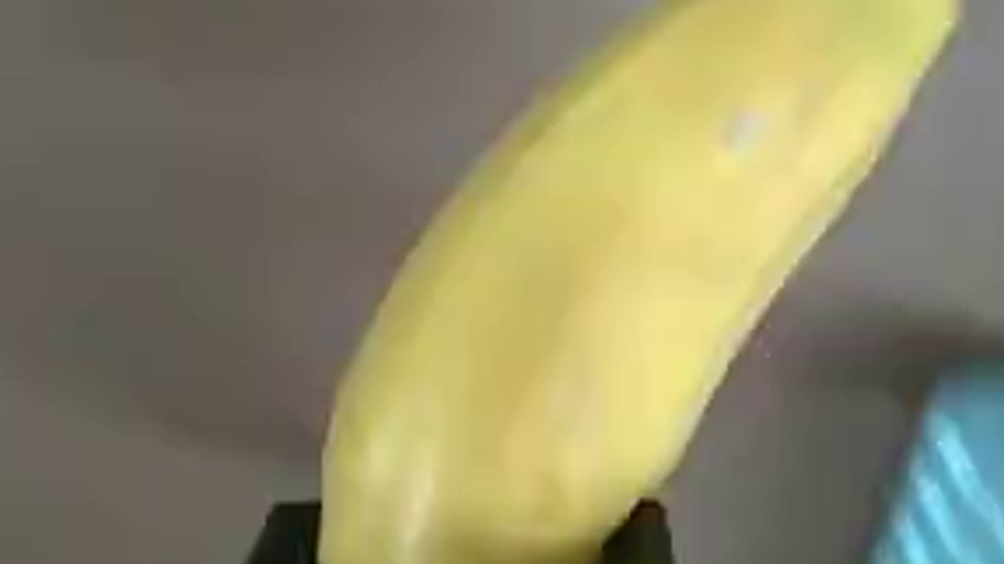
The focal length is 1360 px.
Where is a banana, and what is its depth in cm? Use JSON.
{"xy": [540, 359], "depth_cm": 13.7}
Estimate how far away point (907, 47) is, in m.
0.160
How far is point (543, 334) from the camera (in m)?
0.138
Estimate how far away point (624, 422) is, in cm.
13.8
